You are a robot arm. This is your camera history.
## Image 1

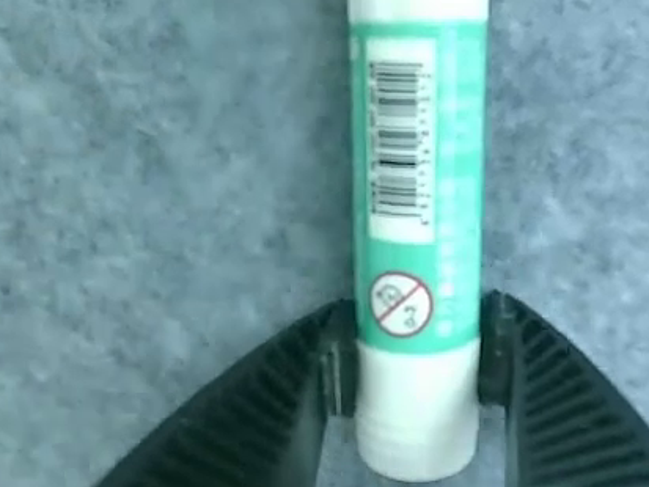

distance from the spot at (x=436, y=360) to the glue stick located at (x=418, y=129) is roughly 0.035 metres
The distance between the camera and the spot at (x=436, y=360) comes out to 0.106 metres.
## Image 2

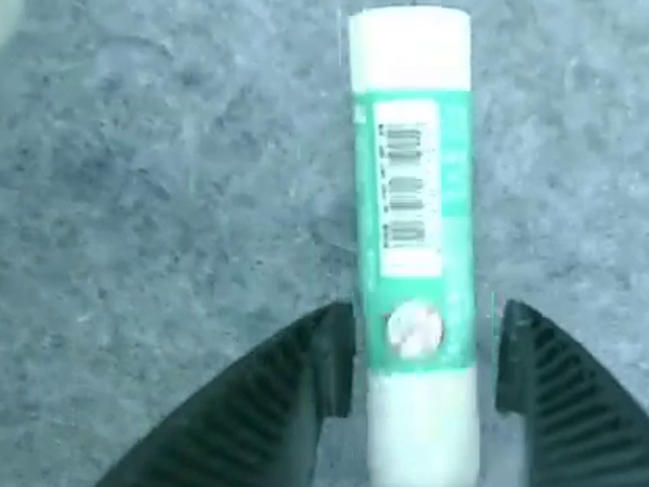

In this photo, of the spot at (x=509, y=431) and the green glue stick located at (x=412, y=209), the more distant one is the spot at (x=509, y=431).
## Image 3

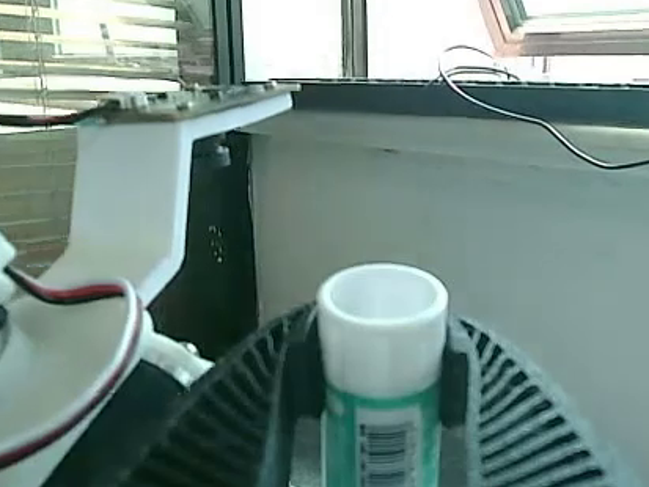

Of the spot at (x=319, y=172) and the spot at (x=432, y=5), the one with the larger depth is the spot at (x=432, y=5).
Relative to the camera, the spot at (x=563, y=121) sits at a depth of 0.468 metres.
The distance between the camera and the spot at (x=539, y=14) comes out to 0.929 metres.
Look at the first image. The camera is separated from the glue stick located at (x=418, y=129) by 0.094 metres.
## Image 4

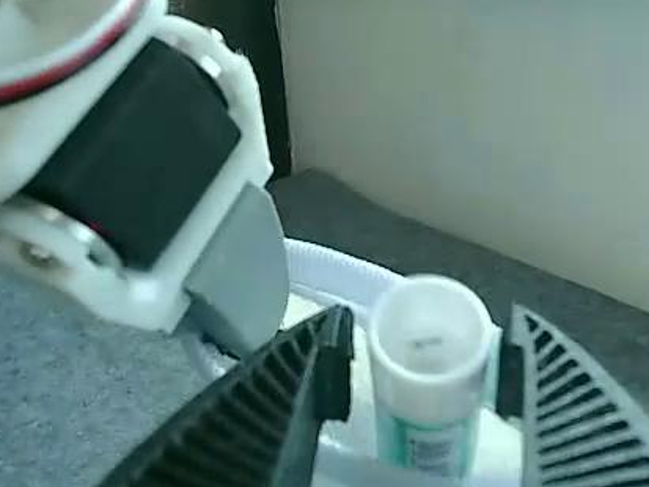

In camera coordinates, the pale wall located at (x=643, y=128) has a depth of 0.451 metres.
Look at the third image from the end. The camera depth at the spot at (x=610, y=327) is 0.153 metres.
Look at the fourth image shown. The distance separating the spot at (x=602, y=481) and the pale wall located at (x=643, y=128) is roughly 0.422 metres.
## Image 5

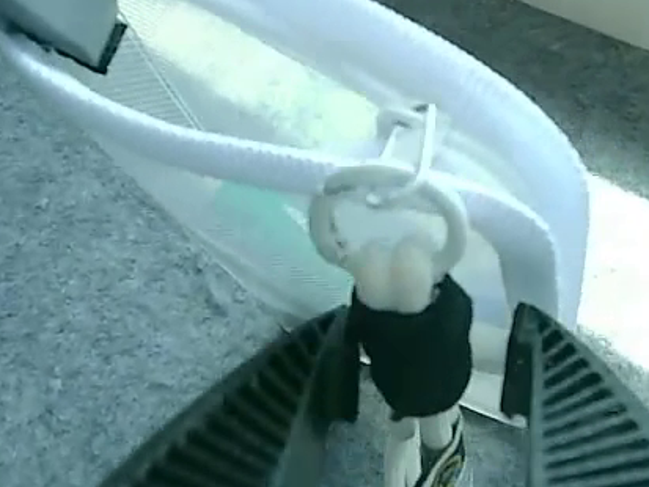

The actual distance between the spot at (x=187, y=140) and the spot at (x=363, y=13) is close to 0.037 metres.
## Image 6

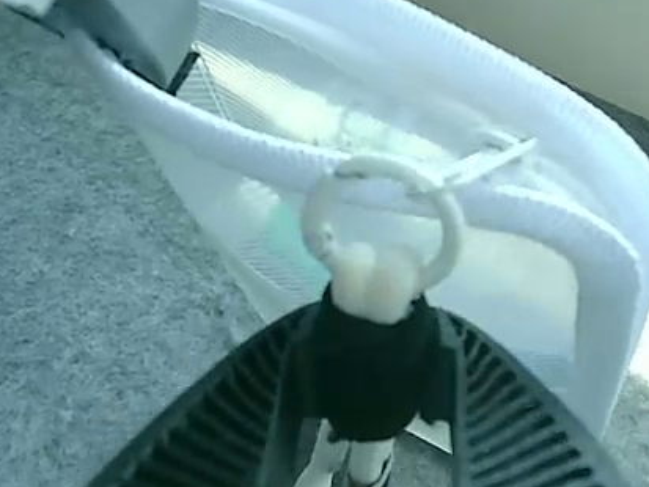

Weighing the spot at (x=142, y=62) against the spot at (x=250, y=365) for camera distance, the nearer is the spot at (x=250, y=365).
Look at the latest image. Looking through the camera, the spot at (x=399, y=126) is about 0.137 metres away.
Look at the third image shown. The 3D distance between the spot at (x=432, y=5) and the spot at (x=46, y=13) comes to 0.515 metres.
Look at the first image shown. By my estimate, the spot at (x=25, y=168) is 0.124 metres from the camera.
